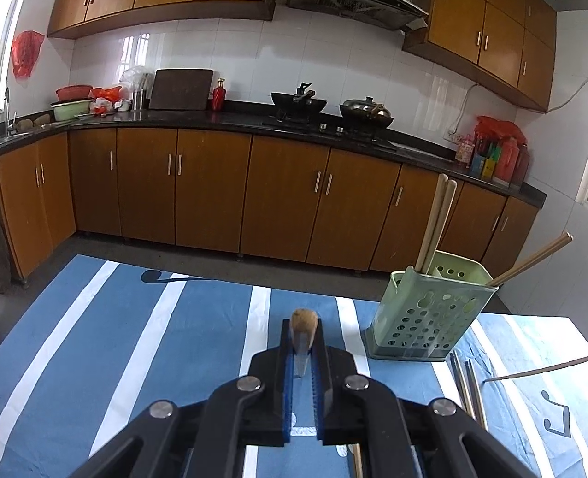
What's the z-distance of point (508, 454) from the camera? Point (508, 454) appears at a camera distance of 3.6 cm.
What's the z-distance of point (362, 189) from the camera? Point (362, 189) appears at a camera distance of 139.0 cm.
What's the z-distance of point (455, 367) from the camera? Point (455, 367) appears at a camera distance of 33.3 cm.
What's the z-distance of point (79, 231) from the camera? Point (79, 231) appears at a camera distance of 150.5 cm.
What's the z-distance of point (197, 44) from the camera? Point (197, 44) appears at a camera distance of 148.6 cm.
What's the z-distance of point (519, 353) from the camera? Point (519, 353) appears at a camera distance of 36.9 cm.
